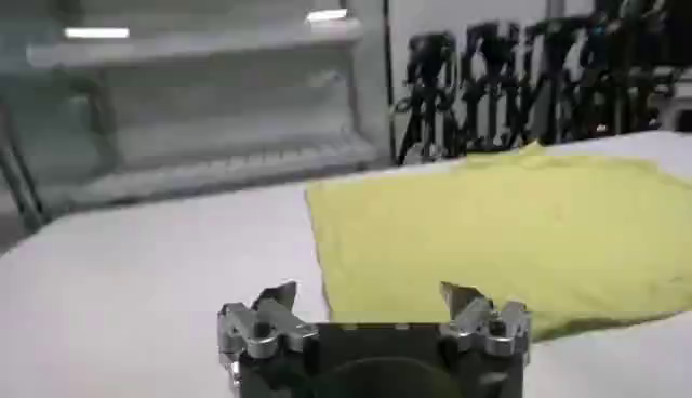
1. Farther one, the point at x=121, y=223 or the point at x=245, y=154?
The point at x=245, y=154
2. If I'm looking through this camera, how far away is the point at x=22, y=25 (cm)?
97.8 centimetres
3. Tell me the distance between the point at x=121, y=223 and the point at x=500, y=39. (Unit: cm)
127.7 centimetres
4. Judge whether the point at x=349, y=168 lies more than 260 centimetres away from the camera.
No
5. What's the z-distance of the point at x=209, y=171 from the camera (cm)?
106.0 centimetres
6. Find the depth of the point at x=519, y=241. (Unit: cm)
37.2 centimetres
